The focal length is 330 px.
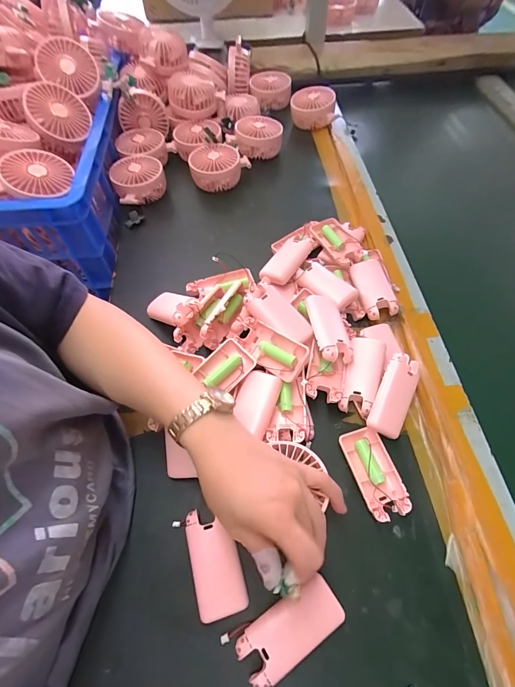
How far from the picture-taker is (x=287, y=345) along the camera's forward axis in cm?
38.4

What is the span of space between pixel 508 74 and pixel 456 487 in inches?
38.64

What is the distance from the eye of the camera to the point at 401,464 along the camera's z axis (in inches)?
13.89

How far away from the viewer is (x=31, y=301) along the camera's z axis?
283 mm

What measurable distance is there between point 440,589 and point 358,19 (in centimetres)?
120.2

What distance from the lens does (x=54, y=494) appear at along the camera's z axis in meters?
0.245

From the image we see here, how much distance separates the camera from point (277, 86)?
736mm

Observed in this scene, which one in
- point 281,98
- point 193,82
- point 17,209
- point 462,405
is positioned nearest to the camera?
point 462,405

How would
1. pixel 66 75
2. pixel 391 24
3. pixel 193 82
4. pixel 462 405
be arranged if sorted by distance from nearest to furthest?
1. pixel 462 405
2. pixel 66 75
3. pixel 193 82
4. pixel 391 24

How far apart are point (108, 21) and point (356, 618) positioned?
100.4 centimetres

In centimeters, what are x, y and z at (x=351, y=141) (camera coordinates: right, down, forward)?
(19.0, -38.9, 69.3)

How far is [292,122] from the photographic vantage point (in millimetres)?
737

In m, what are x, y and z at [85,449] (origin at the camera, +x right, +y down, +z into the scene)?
(-0.145, 0.093, 0.283)

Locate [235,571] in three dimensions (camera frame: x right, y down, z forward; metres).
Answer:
(-0.019, 0.218, 0.296)

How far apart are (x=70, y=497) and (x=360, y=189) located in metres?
0.600

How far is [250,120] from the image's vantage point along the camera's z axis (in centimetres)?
67.3

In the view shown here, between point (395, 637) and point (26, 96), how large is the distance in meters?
0.822

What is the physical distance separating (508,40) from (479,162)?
0.261 meters

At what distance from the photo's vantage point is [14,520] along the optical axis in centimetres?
21.7

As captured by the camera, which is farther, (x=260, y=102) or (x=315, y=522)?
(x=260, y=102)

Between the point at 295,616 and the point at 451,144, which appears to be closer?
the point at 295,616

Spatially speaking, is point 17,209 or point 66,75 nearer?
point 17,209

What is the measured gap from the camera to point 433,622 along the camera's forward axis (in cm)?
27.4
